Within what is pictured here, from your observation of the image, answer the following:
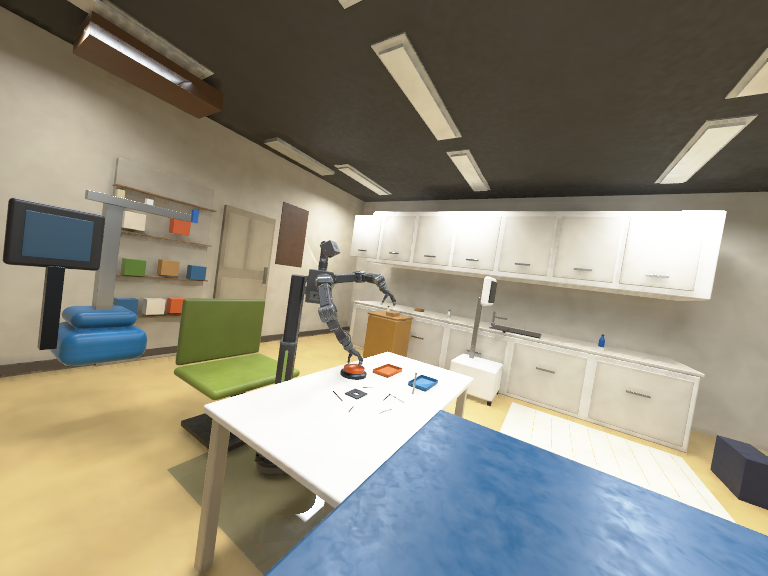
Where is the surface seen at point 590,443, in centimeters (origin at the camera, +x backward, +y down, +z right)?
(-293.5, 163.9, 217.6)

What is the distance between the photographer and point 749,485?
91.79 inches

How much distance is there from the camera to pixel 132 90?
3057 millimetres

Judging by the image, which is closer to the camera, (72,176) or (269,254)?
(72,176)

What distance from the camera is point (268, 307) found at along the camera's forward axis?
4.905 metres

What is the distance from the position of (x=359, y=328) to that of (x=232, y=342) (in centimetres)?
304.1

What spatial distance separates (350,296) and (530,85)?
17.339ft

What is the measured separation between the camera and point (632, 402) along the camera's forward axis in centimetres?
328.3

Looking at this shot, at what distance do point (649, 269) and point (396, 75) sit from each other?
3.592 meters

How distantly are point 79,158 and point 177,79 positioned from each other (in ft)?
4.288

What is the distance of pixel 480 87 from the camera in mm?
2472

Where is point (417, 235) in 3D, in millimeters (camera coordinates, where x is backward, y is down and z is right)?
(-4948, -933, 595)

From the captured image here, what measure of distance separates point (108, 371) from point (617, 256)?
19.946 feet

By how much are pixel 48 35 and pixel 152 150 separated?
1060mm

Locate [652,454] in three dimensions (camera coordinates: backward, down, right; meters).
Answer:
(-2.893, 1.729, 2.788)

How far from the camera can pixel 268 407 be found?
1.283 m

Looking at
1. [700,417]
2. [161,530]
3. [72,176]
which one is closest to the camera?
[161,530]

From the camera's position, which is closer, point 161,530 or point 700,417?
point 161,530

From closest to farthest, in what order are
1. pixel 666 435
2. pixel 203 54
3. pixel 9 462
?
pixel 9 462 → pixel 203 54 → pixel 666 435

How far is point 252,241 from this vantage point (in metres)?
4.401

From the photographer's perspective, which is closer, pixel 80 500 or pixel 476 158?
pixel 80 500

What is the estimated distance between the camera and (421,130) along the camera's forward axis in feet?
10.829

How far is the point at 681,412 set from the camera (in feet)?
10.070
